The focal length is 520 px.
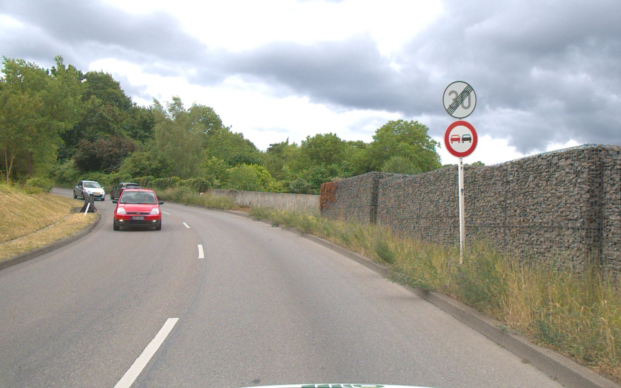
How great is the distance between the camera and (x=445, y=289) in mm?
7741

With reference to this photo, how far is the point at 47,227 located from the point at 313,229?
9.18 m

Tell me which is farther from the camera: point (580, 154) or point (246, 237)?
point (246, 237)

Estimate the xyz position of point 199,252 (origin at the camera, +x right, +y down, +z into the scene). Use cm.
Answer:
(-301, 151, 1350)

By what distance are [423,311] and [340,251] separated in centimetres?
673

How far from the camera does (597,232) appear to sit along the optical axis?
259 inches

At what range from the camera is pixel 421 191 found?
12.6 m

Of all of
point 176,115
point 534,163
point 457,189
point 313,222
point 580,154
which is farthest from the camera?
point 176,115

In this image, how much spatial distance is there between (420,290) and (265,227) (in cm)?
1431

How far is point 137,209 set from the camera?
19.6 m

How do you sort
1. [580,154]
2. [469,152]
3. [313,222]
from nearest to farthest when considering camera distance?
[580,154] → [469,152] → [313,222]

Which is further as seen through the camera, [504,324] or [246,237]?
[246,237]

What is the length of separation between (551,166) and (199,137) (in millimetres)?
55662

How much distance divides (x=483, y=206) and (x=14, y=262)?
934 centimetres

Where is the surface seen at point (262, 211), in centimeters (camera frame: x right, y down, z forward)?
(-267, 99, 2611)

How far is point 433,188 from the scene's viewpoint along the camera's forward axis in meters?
11.9

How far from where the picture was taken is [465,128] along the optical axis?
28.0 feet

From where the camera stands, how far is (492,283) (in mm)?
6129

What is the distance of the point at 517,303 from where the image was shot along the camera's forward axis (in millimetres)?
5757

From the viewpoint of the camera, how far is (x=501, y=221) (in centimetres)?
875

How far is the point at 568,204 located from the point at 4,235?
14.1 m

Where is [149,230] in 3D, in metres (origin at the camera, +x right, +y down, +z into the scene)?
(-6.19, 1.41, 19.45)

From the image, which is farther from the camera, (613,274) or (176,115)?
(176,115)
